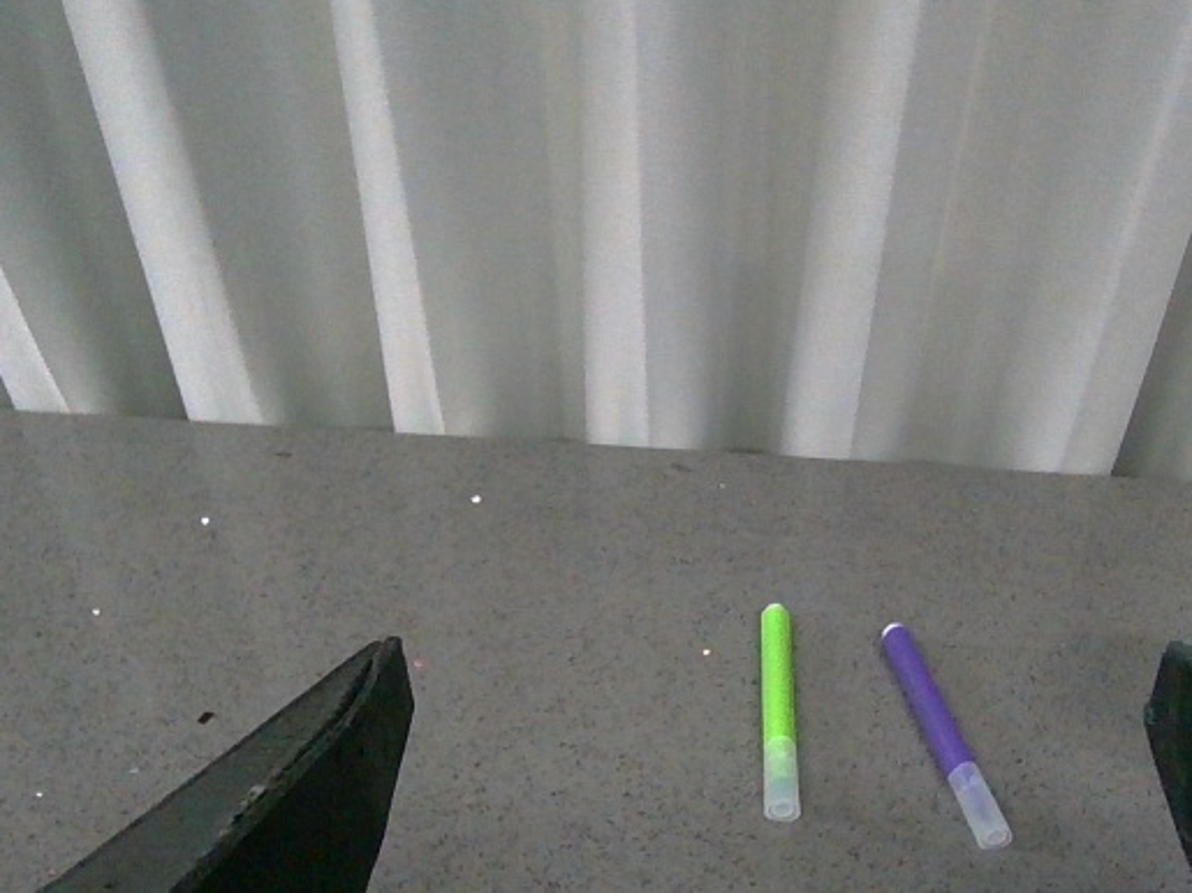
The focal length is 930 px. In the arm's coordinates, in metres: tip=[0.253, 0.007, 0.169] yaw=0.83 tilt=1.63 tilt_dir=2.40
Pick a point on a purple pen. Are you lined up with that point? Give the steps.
Purple pen: at (943, 727)
Spot straight below the gripper: below the image
Gap right in the image: about 0.123 m
Gap up in the image: about 0.260 m
Image right, in the arm's axes = (cos(yaw), sin(yaw)) = (cos(0.83), sin(0.83)) = (0.675, 0.738)
Image up, in the arm's axes = (-sin(yaw), cos(yaw)) = (-0.738, 0.675)
Move = gap right * image right + gap up * image up = 0.123 * (0.675, 0.738) + 0.260 * (-0.738, 0.675) = (-0.109, 0.266) m
Goal = tip + move = (0.253, 0.007) + (-0.109, 0.266) = (0.144, 0.273) m
Distance to move = sqrt((-0.109)^2 + 0.266^2) = 0.287 m
Lined up (within 0.02 m)? 0.287 >= 0.02, so no
